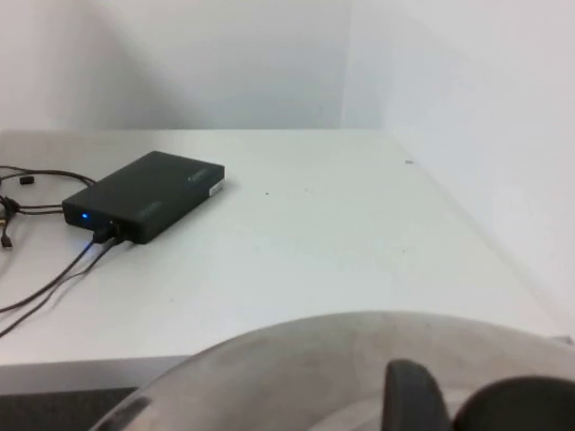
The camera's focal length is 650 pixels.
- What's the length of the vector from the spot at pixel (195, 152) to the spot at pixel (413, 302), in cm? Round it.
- About 48 centimeters.
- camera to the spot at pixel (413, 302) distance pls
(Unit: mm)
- 660 millimeters.
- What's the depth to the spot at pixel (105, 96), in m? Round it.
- 1.15 meters or so.
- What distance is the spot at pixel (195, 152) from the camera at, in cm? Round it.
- About 101 centimeters.
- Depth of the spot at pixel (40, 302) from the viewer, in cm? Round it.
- It's about 62 centimeters away.
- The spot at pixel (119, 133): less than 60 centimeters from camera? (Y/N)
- N
